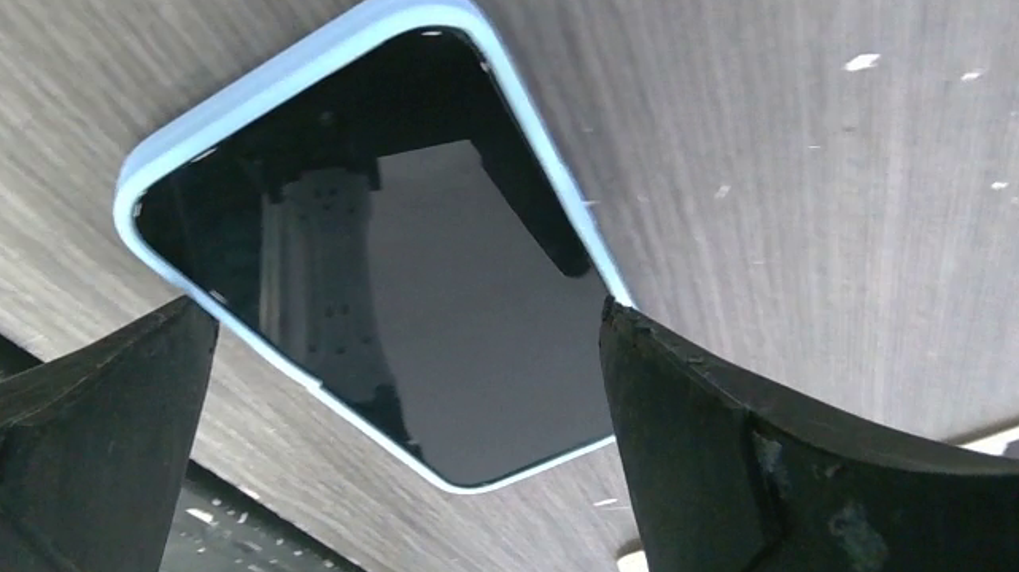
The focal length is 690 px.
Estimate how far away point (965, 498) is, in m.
0.05
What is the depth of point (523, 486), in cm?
24.4
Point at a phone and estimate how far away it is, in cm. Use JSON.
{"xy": [355, 202], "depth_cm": 13.3}
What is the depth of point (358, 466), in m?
0.21
